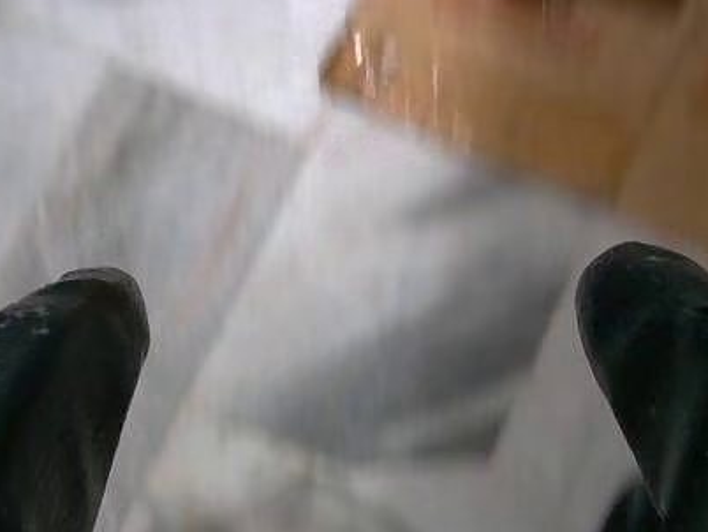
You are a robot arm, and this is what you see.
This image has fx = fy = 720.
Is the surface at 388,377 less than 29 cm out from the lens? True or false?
false
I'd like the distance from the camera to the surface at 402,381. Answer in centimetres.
About 70.2 cm from the camera.
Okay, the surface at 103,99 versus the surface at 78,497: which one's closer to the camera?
The closer one is the surface at 78,497.
